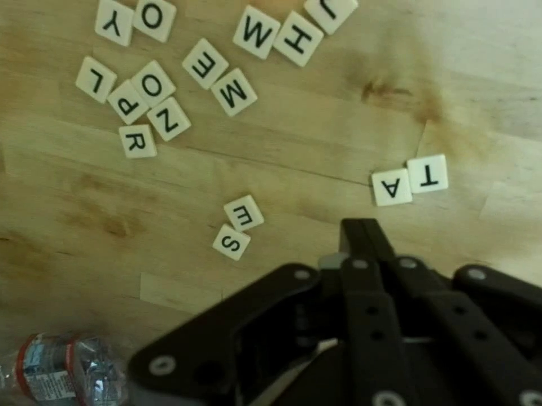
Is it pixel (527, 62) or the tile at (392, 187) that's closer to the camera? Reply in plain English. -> I'd say pixel (527, 62).
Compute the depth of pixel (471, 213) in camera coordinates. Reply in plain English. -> Close to 22.0 cm.
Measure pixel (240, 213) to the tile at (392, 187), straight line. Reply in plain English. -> Around 8.9 cm.
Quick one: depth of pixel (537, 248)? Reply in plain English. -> 21.9 cm from the camera.
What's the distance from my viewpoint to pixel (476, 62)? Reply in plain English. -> 19.1 cm from the camera.
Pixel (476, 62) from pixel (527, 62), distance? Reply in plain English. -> I get 2.1 cm.
